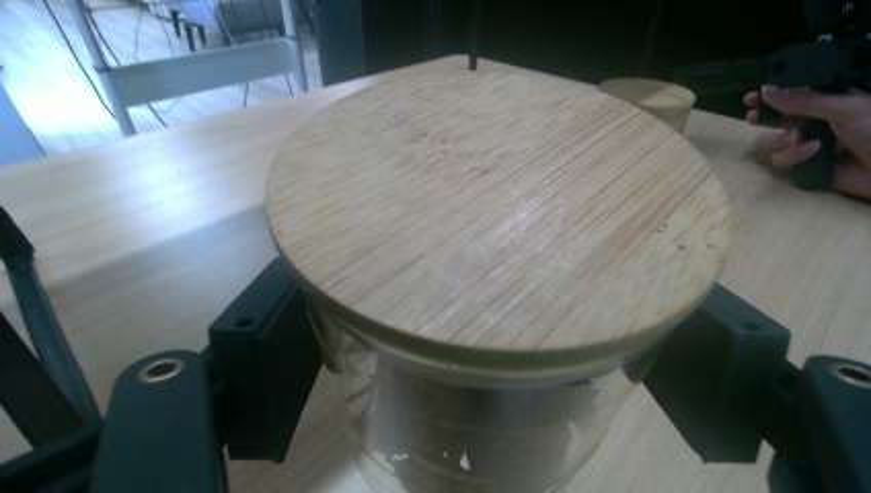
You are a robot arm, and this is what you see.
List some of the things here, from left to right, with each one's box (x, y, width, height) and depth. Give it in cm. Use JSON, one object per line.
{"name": "grey metal chair", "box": [70, 0, 238, 136], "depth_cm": 157.6}
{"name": "round wooden lid", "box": [267, 72, 462, 306], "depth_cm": 8.0}

